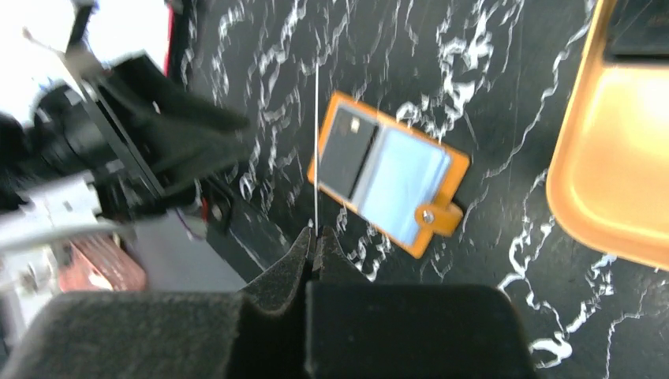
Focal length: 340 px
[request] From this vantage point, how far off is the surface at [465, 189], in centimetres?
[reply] 28.8
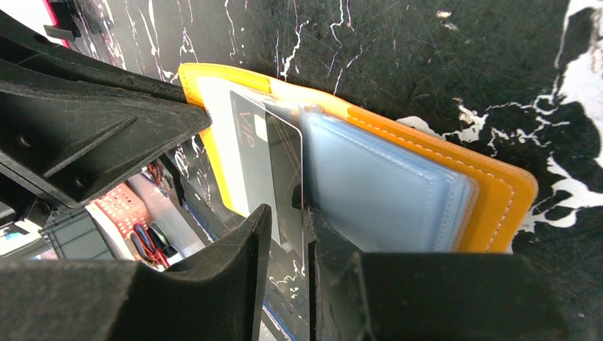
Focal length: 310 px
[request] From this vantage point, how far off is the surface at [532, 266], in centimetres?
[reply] 3.3
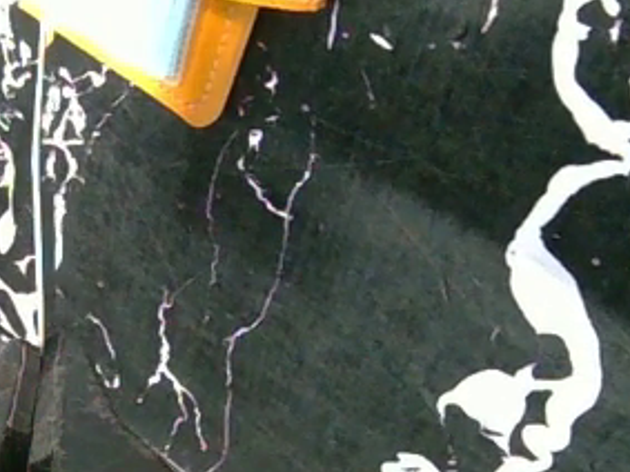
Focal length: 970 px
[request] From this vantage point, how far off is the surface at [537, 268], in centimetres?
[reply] 18.2
